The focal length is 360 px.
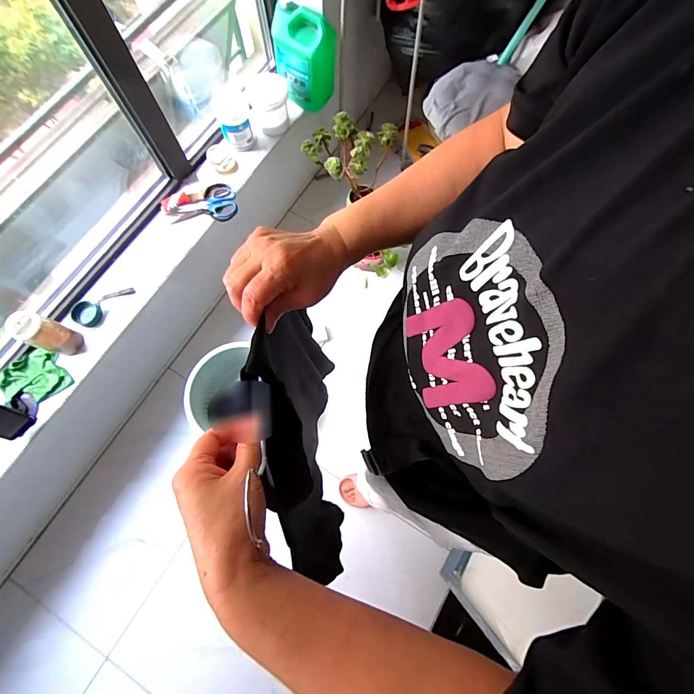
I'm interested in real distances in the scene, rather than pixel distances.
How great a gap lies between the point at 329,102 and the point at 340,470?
4.160 ft

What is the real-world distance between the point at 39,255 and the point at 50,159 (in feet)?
1.002

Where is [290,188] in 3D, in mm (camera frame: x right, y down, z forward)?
(-217, -611, 1396)

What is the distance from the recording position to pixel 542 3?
108.7cm

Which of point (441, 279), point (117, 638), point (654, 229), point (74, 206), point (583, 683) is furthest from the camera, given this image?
point (74, 206)

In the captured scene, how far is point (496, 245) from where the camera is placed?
0.696 ft

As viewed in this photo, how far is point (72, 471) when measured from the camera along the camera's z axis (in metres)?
1.196

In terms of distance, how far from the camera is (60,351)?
38.18 inches

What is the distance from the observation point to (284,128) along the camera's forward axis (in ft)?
4.011

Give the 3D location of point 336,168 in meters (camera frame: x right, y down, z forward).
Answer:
(-0.032, -0.564, 1.145)

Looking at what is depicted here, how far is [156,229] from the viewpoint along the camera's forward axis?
112.3cm

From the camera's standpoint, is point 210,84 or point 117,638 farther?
point 210,84

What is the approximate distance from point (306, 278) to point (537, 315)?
0.194 metres

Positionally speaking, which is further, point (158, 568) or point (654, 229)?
point (158, 568)

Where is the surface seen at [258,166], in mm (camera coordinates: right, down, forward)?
(-289, -588, 1180)

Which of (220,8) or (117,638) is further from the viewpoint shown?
(220,8)

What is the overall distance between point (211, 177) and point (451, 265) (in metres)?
1.162

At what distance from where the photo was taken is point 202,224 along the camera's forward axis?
113.7 cm

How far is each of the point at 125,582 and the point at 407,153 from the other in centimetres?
185.1

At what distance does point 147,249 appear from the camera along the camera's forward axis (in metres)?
1.105

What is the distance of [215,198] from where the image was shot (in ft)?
3.769

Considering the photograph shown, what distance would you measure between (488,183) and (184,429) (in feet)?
4.185

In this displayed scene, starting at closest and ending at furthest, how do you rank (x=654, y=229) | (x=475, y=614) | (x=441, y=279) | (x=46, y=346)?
(x=654, y=229) → (x=441, y=279) → (x=475, y=614) → (x=46, y=346)
